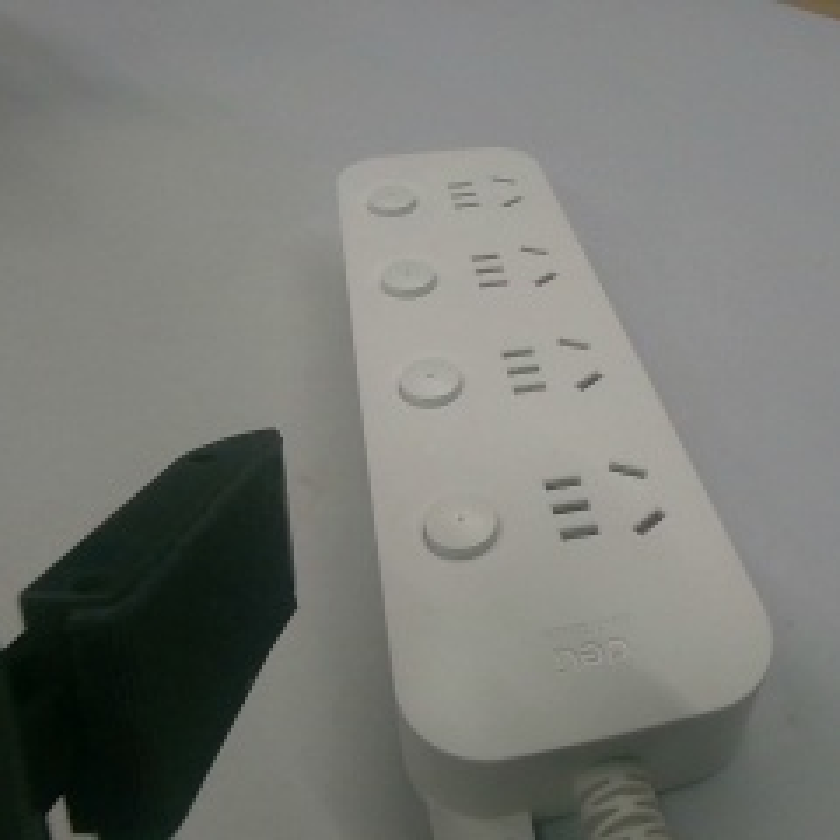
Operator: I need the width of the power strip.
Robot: Roughly 2.6 in
